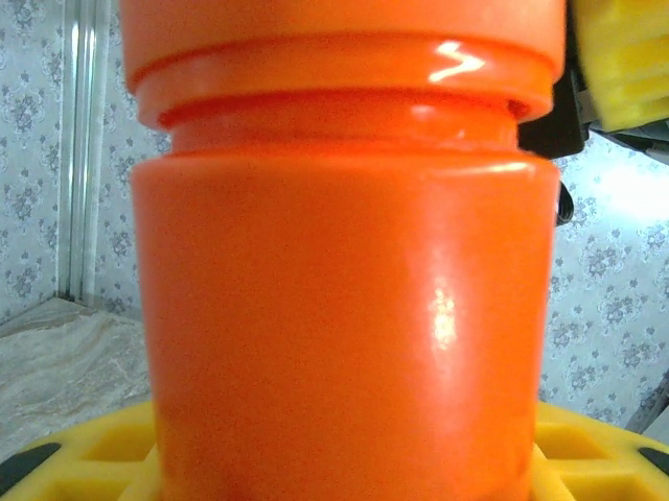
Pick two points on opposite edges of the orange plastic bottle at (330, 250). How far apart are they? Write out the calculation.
Real size ≈ 5.1 cm
Edge pixels: (139, 250), (550, 250)
Apparent size = 550 - 139 = 411 px
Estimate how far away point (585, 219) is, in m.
0.597
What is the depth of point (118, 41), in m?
0.606
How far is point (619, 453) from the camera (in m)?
0.061
